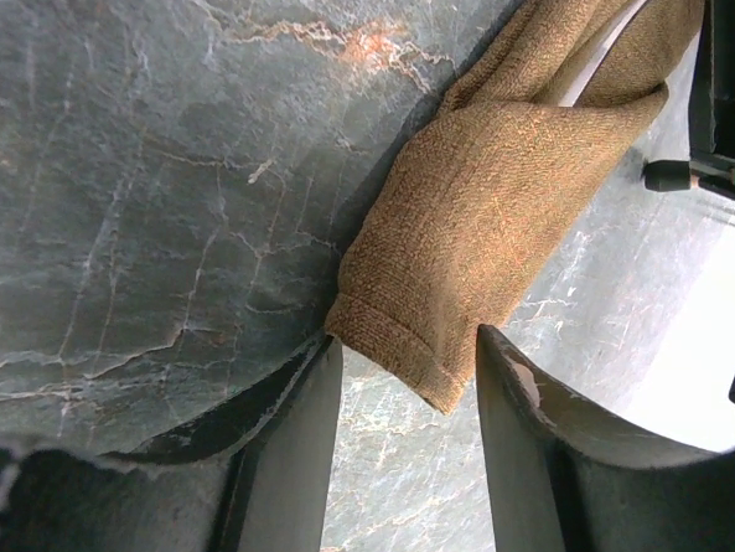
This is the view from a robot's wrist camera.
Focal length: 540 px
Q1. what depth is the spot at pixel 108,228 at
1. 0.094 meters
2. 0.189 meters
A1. 1

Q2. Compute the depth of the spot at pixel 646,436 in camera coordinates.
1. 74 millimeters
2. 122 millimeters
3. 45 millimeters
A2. 1

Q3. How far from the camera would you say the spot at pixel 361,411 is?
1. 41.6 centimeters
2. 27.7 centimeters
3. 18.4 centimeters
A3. 3

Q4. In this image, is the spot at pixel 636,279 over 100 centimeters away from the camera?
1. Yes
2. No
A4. 2

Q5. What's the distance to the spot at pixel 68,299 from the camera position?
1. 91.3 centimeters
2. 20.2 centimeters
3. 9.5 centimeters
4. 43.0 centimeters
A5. 3

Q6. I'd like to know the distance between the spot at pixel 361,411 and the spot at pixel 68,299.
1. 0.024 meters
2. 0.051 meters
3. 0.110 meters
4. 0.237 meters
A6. 3

